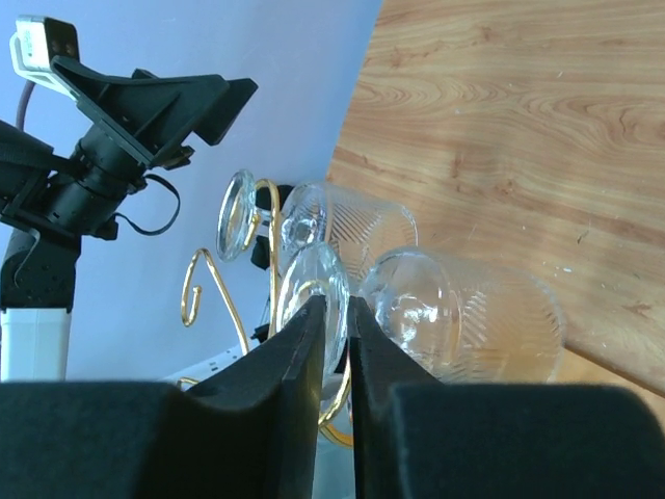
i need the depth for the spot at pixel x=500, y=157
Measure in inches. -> 20.7 in.
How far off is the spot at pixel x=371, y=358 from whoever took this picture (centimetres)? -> 9.1 cm.
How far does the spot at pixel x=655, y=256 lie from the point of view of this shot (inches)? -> 14.7 in.
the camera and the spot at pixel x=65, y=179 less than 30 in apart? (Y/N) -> Y.
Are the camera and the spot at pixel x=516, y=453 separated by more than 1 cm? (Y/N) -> Y.
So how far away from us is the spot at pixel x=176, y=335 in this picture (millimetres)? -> 892 mm.
